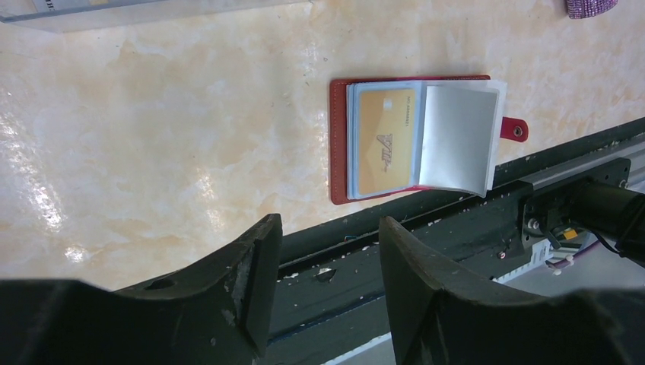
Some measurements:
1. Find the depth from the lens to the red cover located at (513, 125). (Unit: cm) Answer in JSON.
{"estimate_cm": 30.1}
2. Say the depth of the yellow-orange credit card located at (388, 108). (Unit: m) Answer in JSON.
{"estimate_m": 0.268}
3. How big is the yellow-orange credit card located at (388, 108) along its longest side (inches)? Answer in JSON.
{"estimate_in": 3.4}
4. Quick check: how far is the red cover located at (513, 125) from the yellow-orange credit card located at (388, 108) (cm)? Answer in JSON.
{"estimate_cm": 12.7}
